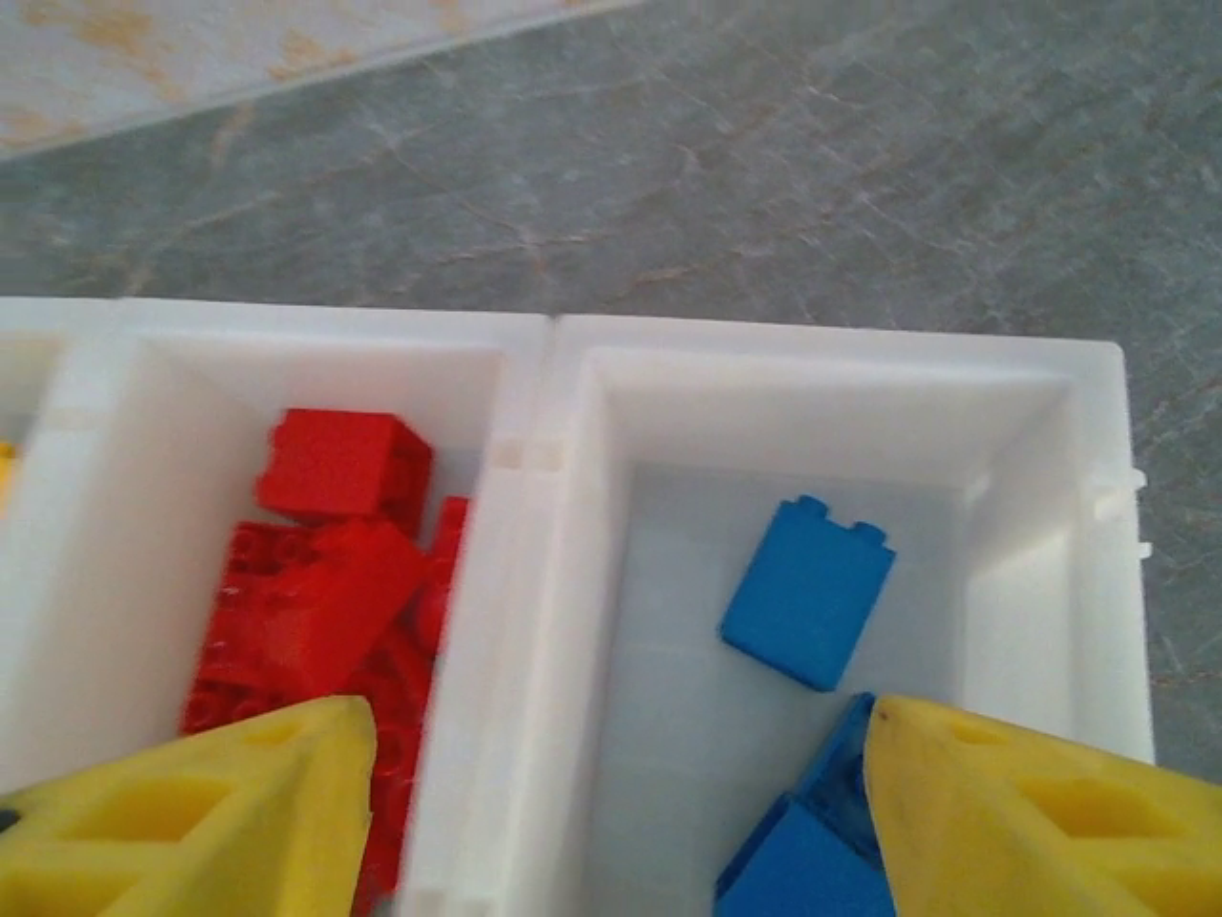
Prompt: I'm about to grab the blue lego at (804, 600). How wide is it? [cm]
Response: Close to 3.1cm.

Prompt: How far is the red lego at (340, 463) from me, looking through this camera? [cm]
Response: It's about 21.9cm away.

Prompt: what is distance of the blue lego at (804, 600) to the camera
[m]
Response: Close to 0.187m.

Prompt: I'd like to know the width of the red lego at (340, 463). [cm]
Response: Something like 3.1cm.

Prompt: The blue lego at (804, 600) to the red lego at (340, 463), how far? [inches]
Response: Approximately 5.4in.

